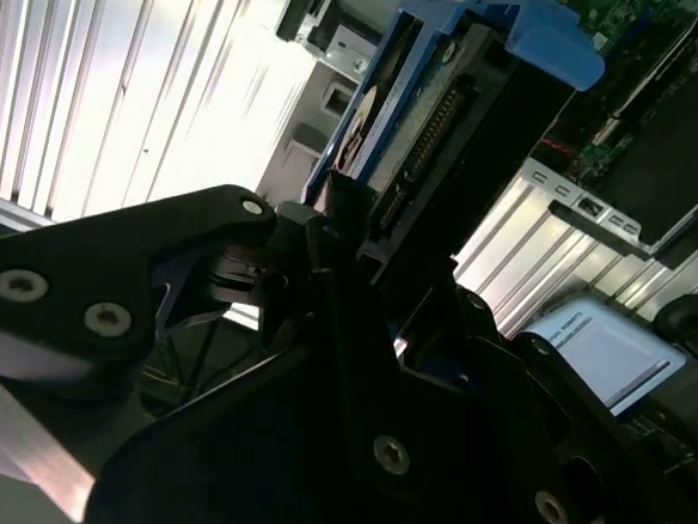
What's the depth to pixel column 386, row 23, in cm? Roughly 30.3 centimetres.
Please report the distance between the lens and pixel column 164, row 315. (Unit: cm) Roughly 9.3 centimetres.
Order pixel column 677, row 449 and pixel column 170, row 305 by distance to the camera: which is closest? Pixel column 170, row 305.
